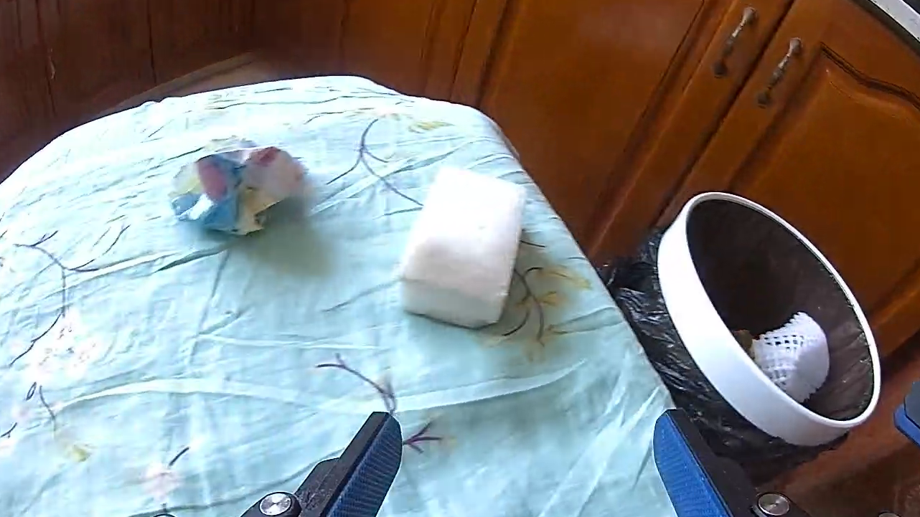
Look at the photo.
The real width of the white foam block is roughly 0.05m.
